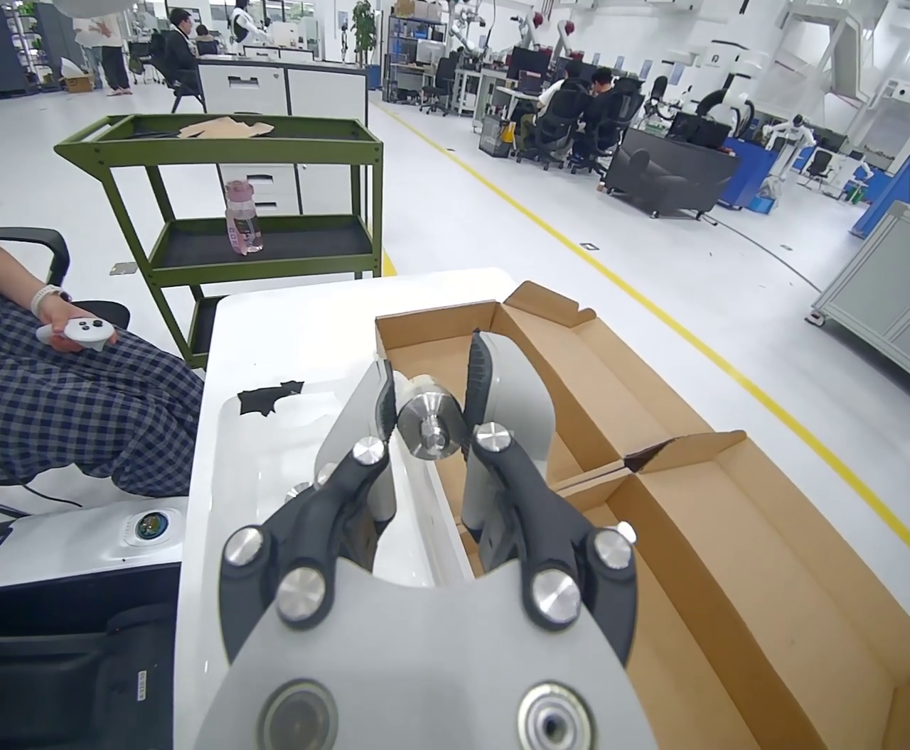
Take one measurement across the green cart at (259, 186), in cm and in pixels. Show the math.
Real span ~ 71.1 cm
Edges: (132, 253), (367, 130)
Apparent span = sqrt((367 - 132)**2 + (253 - 130)**2) = 265 px
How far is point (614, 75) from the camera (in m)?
3.61
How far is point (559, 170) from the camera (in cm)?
403.0
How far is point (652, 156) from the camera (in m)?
3.01
